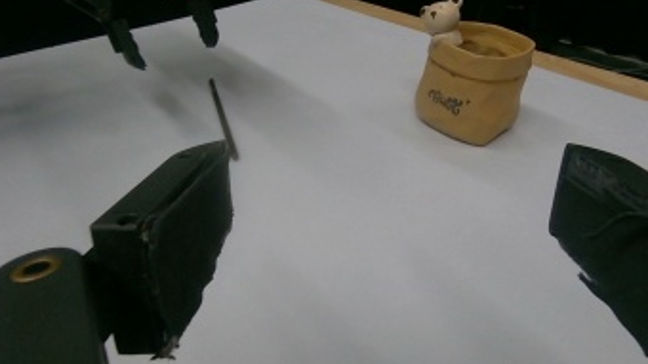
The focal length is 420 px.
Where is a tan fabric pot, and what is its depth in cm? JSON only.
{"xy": [475, 73], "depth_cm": 30.0}
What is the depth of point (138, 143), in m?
0.342
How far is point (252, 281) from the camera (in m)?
0.229
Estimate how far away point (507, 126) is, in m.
0.339
